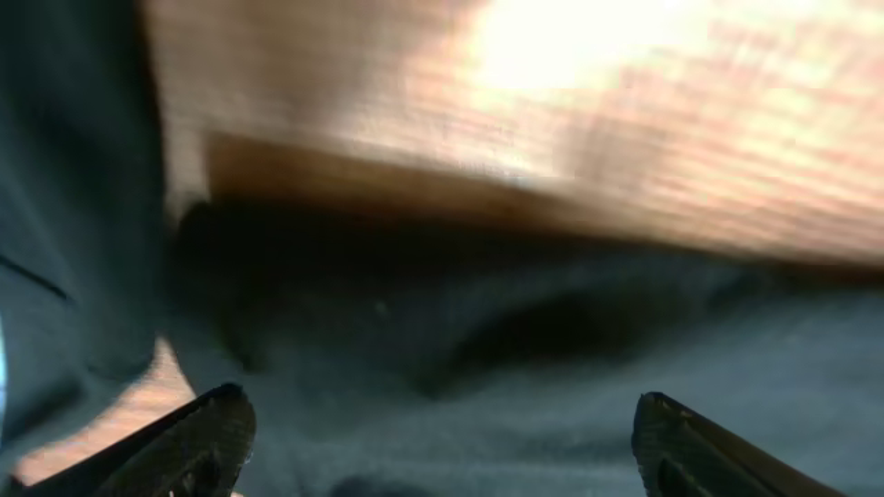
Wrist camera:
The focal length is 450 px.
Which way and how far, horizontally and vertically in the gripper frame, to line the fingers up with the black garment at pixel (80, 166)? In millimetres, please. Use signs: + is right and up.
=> -79, 46
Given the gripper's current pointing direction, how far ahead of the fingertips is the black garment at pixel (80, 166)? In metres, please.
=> 0.025
